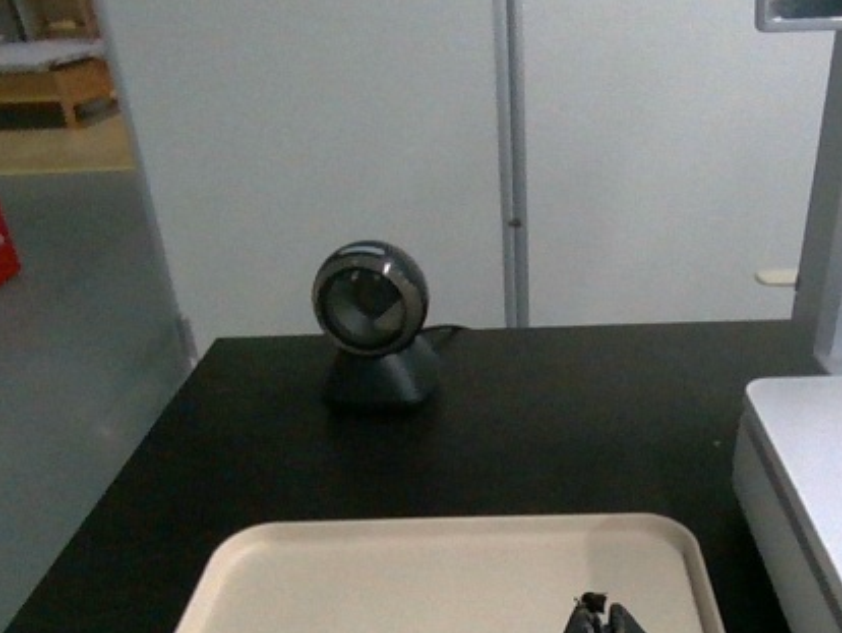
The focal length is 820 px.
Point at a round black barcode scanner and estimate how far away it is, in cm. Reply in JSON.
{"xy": [371, 288], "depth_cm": 63.5}
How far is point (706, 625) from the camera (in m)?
0.450
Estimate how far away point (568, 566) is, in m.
0.500
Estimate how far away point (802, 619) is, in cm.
40.6
